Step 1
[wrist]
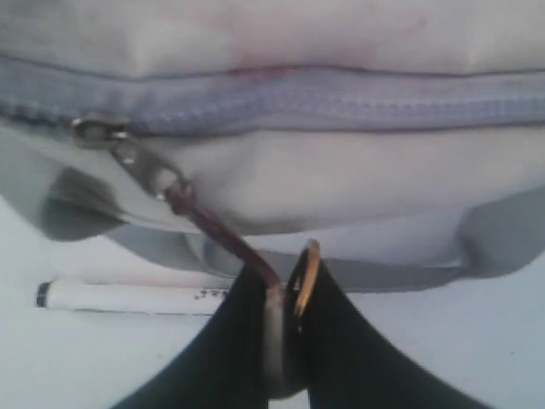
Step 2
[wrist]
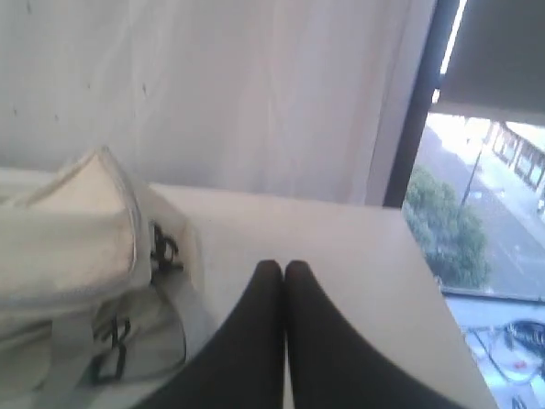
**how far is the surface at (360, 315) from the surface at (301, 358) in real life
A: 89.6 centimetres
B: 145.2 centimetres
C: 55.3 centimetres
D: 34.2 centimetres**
C

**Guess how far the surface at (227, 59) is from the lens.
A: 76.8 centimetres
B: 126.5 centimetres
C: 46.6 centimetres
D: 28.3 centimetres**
A

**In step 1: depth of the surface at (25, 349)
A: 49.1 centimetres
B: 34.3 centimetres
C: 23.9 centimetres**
C

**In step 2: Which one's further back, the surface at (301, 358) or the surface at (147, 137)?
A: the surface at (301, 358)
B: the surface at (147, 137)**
B

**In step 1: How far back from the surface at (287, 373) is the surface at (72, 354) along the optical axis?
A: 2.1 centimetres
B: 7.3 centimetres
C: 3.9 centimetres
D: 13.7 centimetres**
D

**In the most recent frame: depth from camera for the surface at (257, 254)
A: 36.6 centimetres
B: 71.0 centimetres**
B

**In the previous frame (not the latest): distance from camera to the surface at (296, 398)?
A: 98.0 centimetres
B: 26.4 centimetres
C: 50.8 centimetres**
B

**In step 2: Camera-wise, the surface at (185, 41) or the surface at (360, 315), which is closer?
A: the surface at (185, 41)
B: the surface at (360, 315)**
B

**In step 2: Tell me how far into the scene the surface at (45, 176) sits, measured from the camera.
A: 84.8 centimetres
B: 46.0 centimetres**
A

